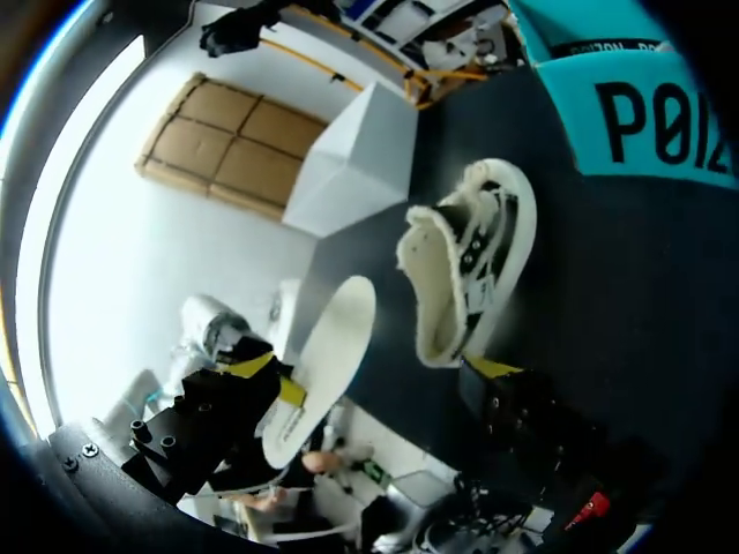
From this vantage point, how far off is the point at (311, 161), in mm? roughly 718 mm
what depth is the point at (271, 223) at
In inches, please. roughly 58.3 in
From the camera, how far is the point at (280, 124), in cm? roughly 131.8 cm
